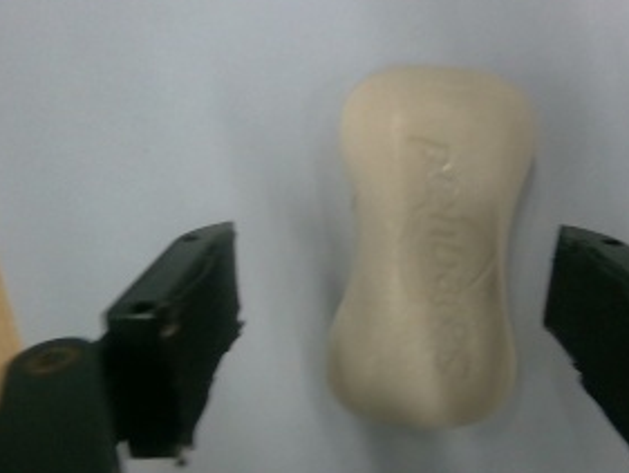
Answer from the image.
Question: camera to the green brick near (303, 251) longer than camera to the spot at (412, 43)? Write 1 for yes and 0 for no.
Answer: This image doesn't seem to have a green brick in it.

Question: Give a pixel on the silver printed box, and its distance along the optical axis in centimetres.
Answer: I don't see the silver printed box anywhere in the frame.

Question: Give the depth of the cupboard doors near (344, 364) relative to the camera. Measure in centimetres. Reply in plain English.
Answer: I'd need a view that shows the cupboard doors, and this one doesn't.

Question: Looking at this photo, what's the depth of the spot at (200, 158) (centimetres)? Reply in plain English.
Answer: The depth is 14.5 cm.

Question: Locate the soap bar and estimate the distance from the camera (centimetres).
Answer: (435, 254), 11.3 cm

